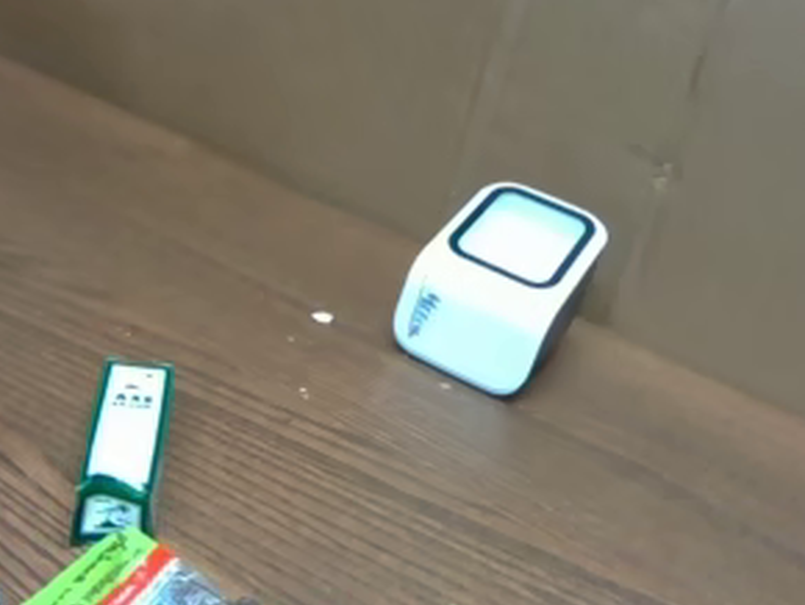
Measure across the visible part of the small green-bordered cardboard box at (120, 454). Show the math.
Real size ≈ 2.7 cm
Edge pixels: (88, 450), (159, 460)
Size in the image = √((159 - 88)² + (460 - 450)²) = 72 px
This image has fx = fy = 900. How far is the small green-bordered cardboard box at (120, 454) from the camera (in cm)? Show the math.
Depth = focal length · real size / size in the image = 900 · 2.7 / 72 = 33.8 cm
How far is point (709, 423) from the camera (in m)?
0.57
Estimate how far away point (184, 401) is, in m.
0.44
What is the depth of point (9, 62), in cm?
86.1
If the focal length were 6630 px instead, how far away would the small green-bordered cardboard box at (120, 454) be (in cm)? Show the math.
Depth = focal length · real size / size in the image = 6630 · 2.7 / 72 = 248.6 cm
